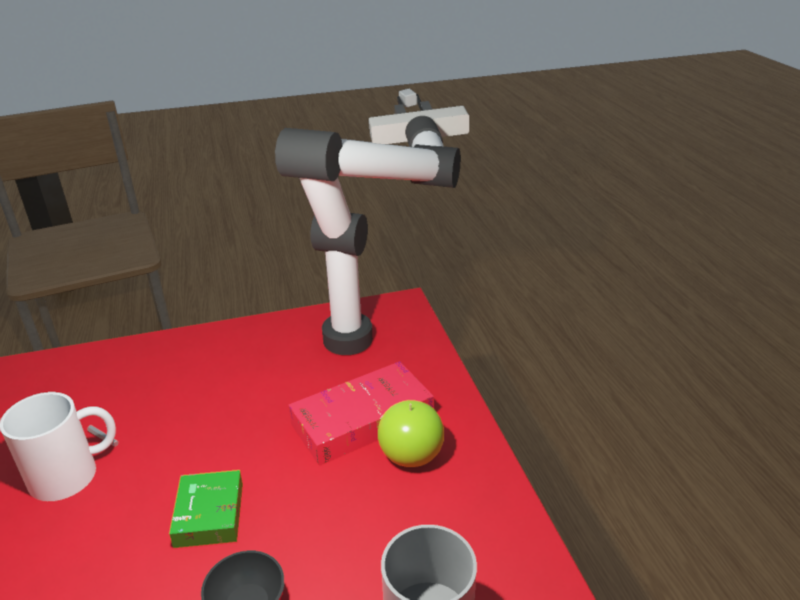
**What's the straight distance from the mug at pixel (54, 451) over to the box at pixel (353, 411)?**
Approx. 36.0 cm.

**What depth does the camera see the spot at pixel (77, 477) at?**
Approx. 87.1 cm.

**Find the depth of the mug at pixel (54, 451).**
Approx. 83.3 cm.

**Which has the lower depth value, the spot at pixel (571, 216) or the box at pixel (353, 411)?**
The box at pixel (353, 411).

**The spot at pixel (636, 315) is how far from the camera?**
Approx. 270.1 cm.

**From where this photo was taken, how far away is the spot at pixel (464, 148)?**
Approx. 414.3 cm.

**Range to the spot at pixel (690, 177)?**
Approx. 374.1 cm.

